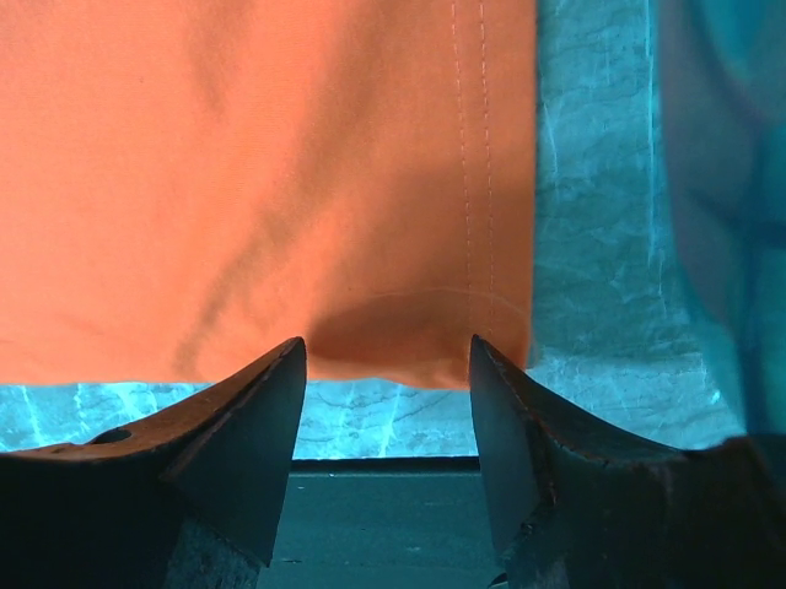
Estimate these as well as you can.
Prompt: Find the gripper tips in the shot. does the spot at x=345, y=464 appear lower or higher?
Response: In the shot, the spot at x=345, y=464 appears lower than the gripper tips.

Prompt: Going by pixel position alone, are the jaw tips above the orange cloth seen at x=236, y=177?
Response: No.

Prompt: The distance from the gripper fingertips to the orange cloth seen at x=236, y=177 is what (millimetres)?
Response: Looks like 67 millimetres.

